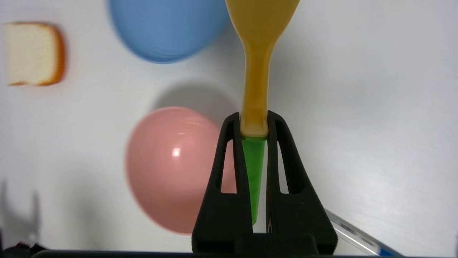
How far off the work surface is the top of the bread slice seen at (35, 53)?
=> 2.4cm
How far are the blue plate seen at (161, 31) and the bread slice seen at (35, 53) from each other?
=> 25.6cm
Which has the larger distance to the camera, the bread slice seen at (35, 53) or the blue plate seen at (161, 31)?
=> the bread slice
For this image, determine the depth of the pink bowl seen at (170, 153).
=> 33.0cm
